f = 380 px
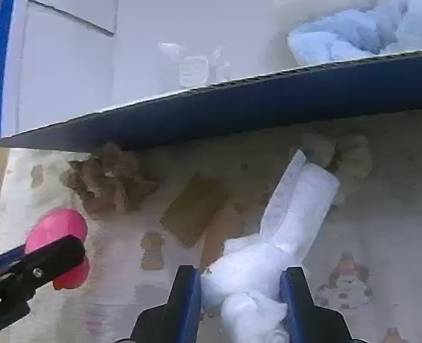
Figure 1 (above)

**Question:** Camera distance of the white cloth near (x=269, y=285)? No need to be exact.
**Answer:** 124 mm

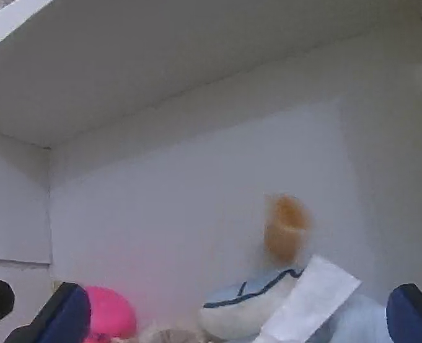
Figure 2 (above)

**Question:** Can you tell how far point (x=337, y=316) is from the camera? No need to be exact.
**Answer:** 147 mm

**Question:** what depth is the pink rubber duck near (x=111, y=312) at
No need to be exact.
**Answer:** 224 mm

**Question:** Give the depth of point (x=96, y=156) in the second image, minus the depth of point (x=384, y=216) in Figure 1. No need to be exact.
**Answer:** 117 mm

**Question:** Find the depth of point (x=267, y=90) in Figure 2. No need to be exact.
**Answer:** 240 mm

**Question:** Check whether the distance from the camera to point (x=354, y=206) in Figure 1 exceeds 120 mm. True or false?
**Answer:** true

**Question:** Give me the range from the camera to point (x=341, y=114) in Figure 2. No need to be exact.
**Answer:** 212 mm

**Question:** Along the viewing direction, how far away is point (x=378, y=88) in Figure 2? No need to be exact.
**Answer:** 204 mm

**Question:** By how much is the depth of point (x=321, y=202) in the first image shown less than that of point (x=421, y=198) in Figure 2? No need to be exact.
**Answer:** 35 mm

